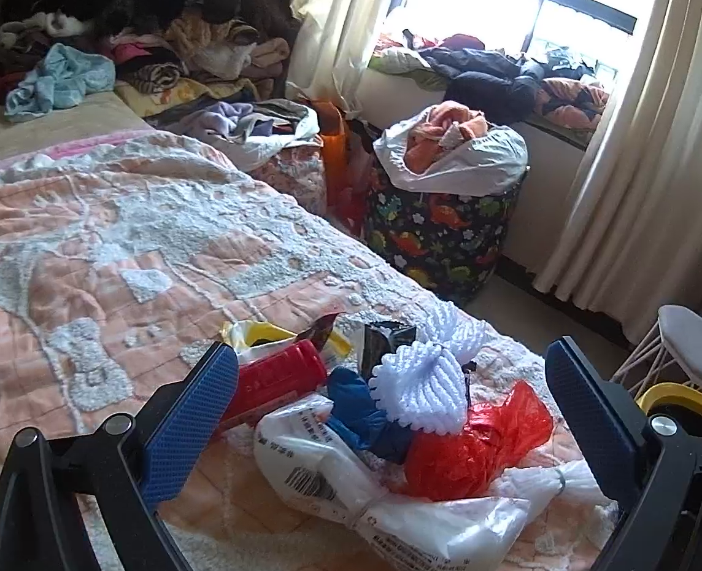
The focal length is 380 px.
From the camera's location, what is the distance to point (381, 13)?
1345mm

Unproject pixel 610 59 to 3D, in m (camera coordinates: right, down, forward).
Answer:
(1.403, -1.206, 1.417)

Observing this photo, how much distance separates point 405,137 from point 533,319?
841 millimetres

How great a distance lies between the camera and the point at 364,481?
0.19 metres

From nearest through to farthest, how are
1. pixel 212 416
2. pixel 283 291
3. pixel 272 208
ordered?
pixel 212 416
pixel 283 291
pixel 272 208

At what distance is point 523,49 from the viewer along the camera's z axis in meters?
1.67

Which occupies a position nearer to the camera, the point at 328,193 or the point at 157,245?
the point at 157,245

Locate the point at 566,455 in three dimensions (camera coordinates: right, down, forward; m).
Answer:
(0.190, 0.162, 0.279)

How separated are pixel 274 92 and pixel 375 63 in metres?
0.50

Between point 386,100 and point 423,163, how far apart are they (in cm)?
67.9

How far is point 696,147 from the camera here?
0.82 m

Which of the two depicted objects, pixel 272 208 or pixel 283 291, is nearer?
pixel 283 291

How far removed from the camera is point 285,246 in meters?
0.43

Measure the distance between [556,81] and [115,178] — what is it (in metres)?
1.48

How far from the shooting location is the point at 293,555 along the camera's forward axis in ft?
0.59

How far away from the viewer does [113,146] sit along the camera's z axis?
54.5 centimetres

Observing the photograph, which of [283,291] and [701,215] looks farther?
[701,215]

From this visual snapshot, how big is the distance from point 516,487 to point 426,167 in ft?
3.37

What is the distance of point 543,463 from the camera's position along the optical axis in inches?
10.58

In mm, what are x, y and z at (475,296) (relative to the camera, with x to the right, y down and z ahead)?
(463, 48, 1365)

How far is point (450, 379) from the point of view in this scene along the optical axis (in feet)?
0.74

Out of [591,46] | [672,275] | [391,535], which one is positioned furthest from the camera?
[591,46]

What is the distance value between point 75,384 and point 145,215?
0.26 m
